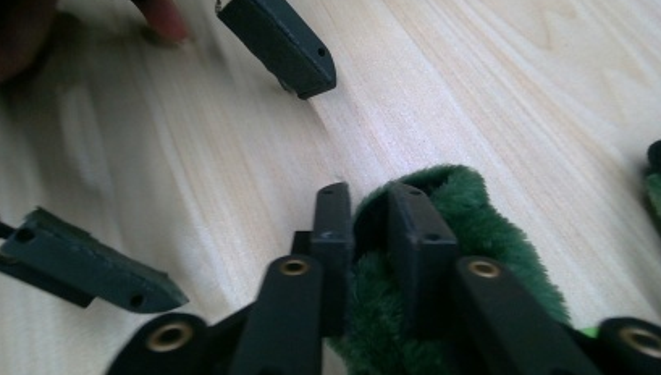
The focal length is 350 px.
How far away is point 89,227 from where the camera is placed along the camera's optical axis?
4.66 inches

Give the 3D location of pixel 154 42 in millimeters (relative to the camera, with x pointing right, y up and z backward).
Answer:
(-75, 62, -150)

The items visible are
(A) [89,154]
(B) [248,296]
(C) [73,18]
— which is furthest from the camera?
(C) [73,18]

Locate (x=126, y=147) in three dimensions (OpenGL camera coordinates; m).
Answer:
(-0.075, 0.015, -0.130)

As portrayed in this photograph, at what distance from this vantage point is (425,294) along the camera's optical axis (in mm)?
68

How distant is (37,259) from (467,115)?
0.442 ft

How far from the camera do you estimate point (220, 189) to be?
0.123 meters

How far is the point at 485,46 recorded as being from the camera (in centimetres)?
14.5

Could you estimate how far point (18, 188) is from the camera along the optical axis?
0.125 m

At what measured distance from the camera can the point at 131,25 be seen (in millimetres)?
154

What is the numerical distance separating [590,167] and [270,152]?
4.49 inches

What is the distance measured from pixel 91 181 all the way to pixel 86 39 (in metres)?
0.070

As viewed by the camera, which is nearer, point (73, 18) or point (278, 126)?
point (278, 126)

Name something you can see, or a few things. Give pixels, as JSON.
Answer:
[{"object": "green garment", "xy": [475, 227]}]

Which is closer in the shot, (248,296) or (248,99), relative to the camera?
(248,296)

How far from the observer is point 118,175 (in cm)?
12.6

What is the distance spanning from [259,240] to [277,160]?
1.16 inches

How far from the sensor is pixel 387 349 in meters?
0.077
